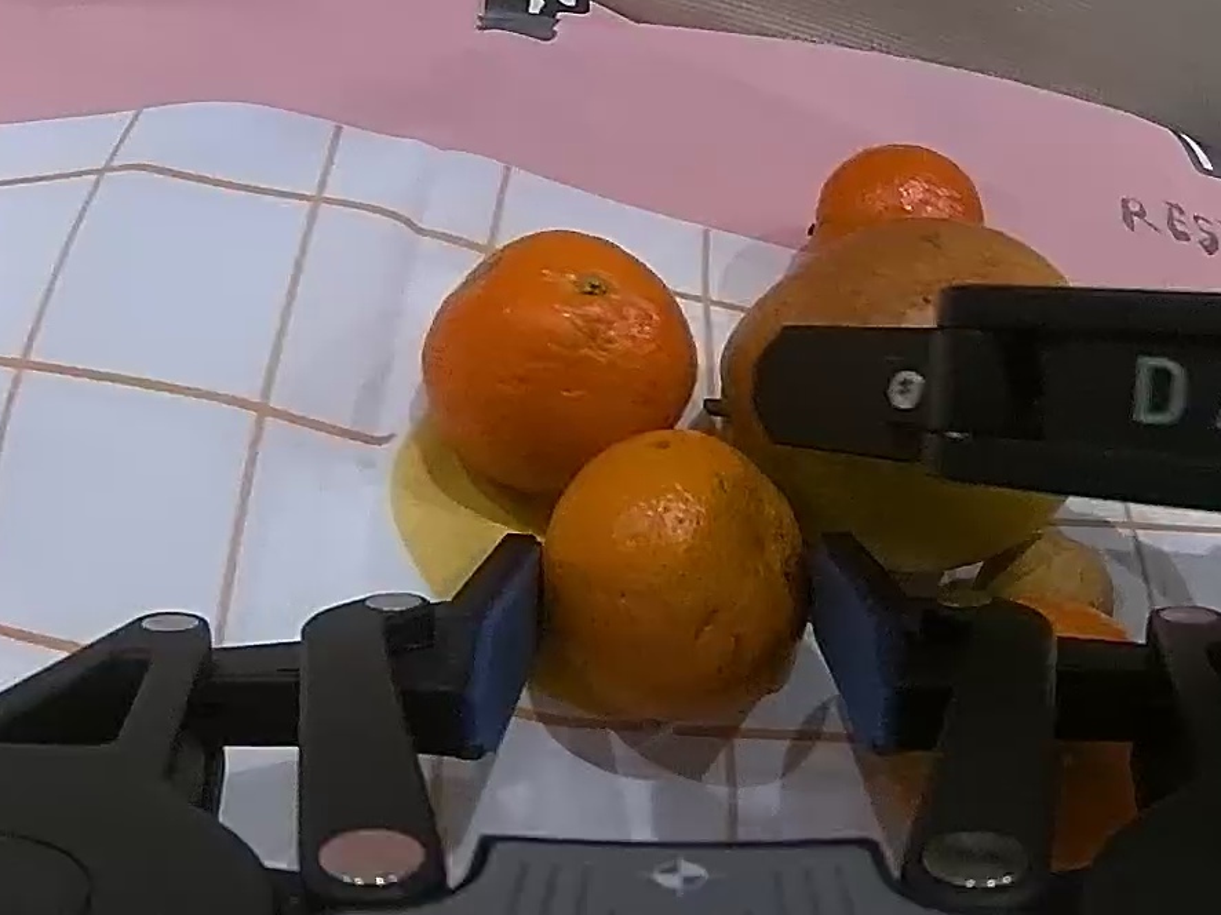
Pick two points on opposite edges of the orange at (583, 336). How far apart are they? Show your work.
Physical size ~ 4.6 cm
Endpoints: (434, 423), (667, 289)
Size in pixels = sqrt((667 - 434)**2 + (423 - 289)**2) = 269 px
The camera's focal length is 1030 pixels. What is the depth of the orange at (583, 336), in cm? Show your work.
Distance from the camera = focal length * physical size / size in pixels = 1030 * 4.6 / 269 = 17.6 cm
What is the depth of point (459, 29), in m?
0.250
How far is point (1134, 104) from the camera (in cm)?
36.1
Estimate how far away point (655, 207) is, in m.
0.240
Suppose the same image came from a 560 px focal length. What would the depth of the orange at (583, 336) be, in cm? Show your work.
Distance from the camera = focal length * physical size / size in pixels = 560 * 4.6 / 269 = 9.6 cm
